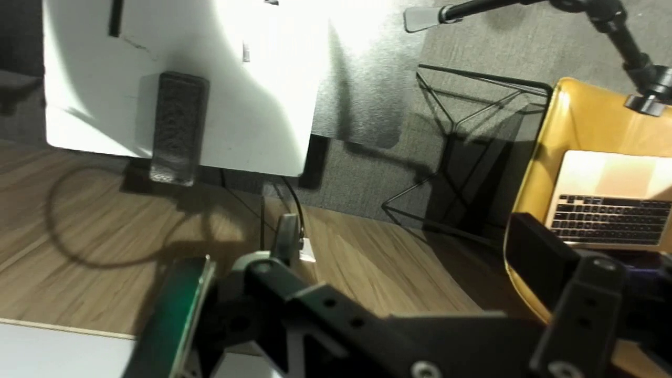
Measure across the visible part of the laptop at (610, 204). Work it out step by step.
Real span ≈ 19.7 cm
Edges: (607, 250), (615, 153)
Apparent span = √((615 - 607)² + (250 - 153)²) = 97 px
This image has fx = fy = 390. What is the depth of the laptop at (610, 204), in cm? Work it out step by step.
Distance = focal length × real span / apparent span = 390 × 19.7 / 97 = 79.2 cm
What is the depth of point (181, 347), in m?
0.08
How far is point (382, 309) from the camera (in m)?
0.85
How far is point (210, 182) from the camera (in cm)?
139.9
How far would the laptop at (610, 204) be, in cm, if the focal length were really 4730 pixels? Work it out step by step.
Distance = focal length × real span / apparent span = 4730 × 19.7 / 97 = 960.6 cm
